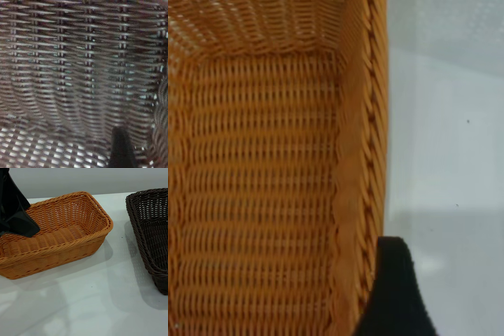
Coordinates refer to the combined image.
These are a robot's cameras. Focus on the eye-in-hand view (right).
[INFO] the brown basket near [258, 175] camera range: 32.0 cm
[INFO] distance camera to the spot at pixel [443, 230]: 30.4 cm
[INFO] depth reading for the spot at pixel [279, 187]: 31.7 cm
[INFO] camera range to the spot at pixel [280, 219]: 31.4 cm
[INFO] the spot at pixel [492, 157] camera range: 30.6 cm
